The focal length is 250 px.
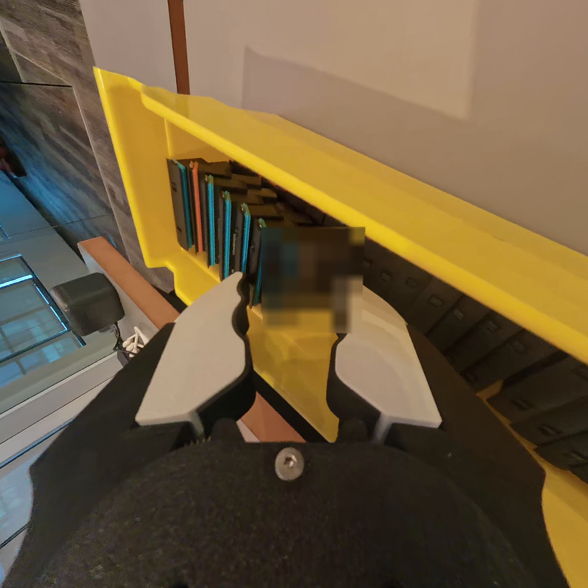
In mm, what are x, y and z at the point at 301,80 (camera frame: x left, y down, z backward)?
(-5, -131, -151)

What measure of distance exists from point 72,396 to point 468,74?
14.406 ft

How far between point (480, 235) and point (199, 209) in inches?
5.37

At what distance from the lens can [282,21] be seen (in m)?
0.143

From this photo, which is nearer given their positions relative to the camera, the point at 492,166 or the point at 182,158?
the point at 492,166

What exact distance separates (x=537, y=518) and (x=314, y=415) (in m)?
0.089

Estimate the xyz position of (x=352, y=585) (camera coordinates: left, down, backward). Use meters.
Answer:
(-0.008, 0.043, -0.036)

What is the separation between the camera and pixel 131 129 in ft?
0.387

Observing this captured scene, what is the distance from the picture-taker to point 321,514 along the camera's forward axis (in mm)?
43

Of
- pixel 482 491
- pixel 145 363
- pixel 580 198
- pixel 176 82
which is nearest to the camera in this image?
pixel 482 491

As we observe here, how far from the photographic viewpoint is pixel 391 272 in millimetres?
126

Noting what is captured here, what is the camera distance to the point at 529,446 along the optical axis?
12.3cm

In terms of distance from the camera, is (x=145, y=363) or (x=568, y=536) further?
(x=568, y=536)

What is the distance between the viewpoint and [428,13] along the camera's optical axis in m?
0.106

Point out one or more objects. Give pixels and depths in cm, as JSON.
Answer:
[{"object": "yellow bin", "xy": [366, 203], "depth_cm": 6.7}]

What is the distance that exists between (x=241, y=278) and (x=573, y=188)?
0.482 feet

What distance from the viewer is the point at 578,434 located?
10.5cm

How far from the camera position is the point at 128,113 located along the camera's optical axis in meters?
0.113
